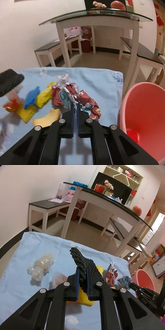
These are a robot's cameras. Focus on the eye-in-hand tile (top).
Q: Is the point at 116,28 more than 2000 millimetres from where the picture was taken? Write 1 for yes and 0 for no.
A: 0
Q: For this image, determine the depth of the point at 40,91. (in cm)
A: 24.1
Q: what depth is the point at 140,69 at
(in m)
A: 1.108
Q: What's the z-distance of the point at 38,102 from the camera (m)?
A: 0.186
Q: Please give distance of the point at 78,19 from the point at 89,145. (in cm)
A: 67.0
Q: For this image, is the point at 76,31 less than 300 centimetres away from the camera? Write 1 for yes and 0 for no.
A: 1
